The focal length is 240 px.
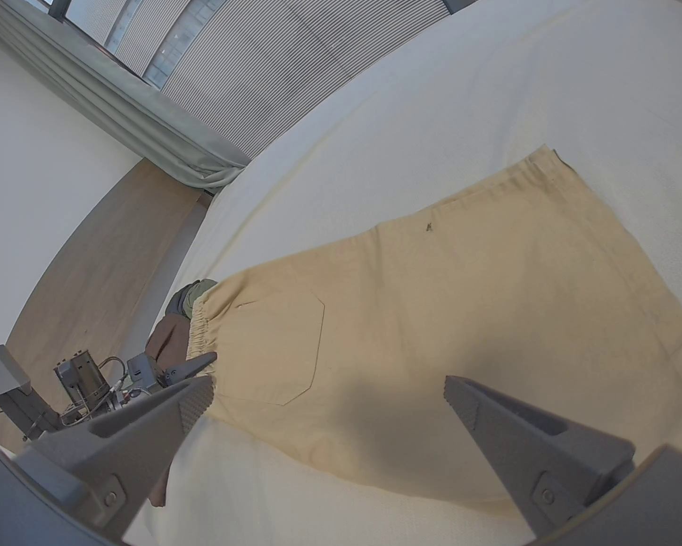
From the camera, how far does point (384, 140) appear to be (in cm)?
38.9

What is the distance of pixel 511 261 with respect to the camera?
17.1 cm

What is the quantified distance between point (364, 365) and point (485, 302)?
10.9 centimetres

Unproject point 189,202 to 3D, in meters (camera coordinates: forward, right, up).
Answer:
(1.133, -0.809, 0.371)

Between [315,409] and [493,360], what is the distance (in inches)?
5.66

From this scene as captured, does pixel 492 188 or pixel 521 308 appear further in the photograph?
pixel 492 188

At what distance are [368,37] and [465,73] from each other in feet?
2.77

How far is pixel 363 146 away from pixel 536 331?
40.8cm

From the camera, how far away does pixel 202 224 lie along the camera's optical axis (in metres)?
1.07

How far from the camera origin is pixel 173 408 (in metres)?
0.06

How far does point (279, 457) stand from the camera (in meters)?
0.22

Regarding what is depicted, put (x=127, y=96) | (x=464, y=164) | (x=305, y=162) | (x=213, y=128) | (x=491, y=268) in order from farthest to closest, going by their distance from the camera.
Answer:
1. (x=213, y=128)
2. (x=127, y=96)
3. (x=305, y=162)
4. (x=464, y=164)
5. (x=491, y=268)

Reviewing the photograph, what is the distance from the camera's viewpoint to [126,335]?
2.356 feet

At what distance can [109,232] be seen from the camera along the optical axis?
2.498 feet

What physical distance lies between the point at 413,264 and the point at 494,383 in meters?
0.12

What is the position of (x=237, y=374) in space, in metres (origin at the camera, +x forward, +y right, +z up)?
(0.253, -0.116, -0.116)

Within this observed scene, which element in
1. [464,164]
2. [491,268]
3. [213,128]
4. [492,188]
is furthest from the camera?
[213,128]

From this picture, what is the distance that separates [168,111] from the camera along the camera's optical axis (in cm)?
85.9

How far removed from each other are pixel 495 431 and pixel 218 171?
141.2cm

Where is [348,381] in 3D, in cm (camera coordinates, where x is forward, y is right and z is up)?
(19.5, 0.7, -9.0)

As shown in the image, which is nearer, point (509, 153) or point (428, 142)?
point (509, 153)

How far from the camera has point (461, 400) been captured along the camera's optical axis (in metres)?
0.08

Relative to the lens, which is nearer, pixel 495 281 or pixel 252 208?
pixel 495 281
